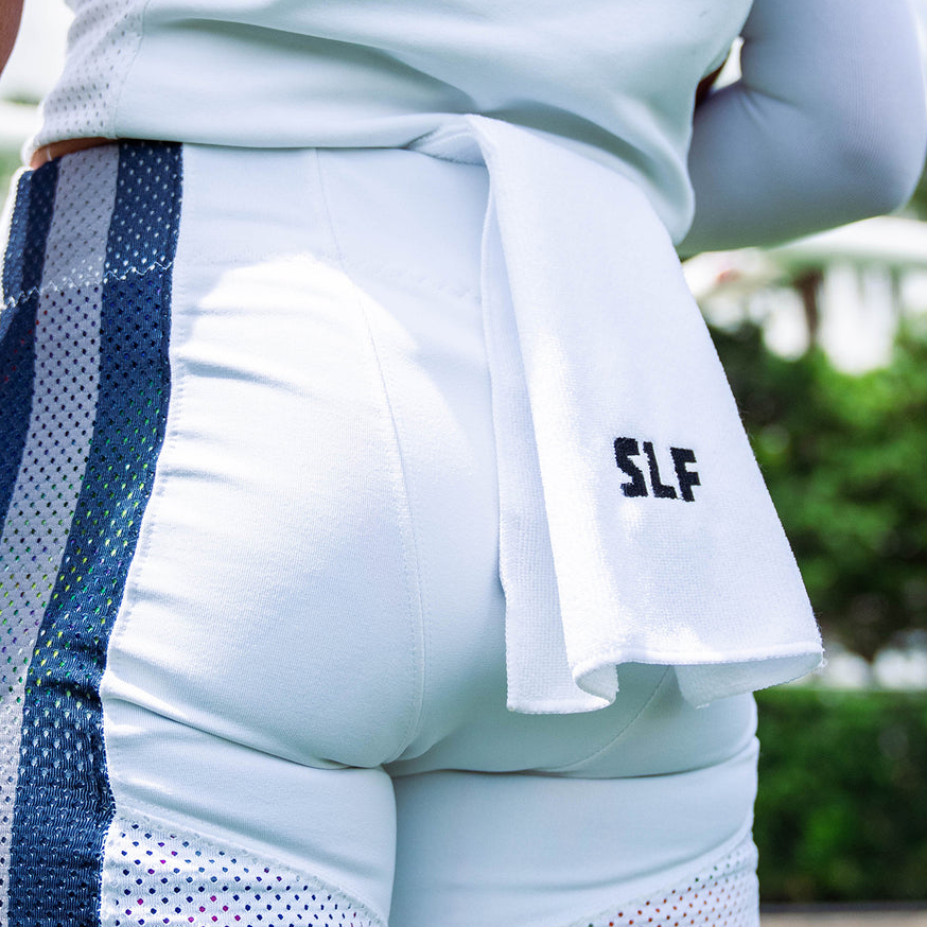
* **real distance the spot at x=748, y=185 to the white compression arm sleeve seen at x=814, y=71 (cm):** 7.5
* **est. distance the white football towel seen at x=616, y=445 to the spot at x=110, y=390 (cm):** 22.2
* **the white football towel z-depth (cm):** 106.2
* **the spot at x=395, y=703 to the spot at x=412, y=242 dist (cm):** 20.5
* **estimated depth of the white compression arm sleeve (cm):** 134.5
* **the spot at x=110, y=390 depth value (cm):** 104.1
